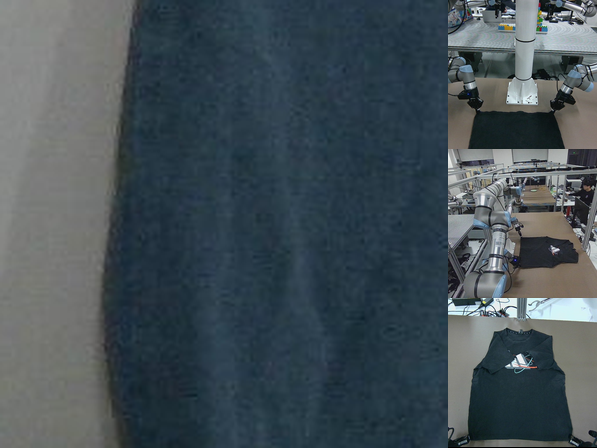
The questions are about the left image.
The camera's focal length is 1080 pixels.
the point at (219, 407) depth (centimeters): 17.6
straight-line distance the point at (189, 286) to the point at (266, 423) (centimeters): 2.8
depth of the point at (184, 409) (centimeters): 17.3
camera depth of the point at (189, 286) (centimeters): 17.9
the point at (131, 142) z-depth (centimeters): 17.9
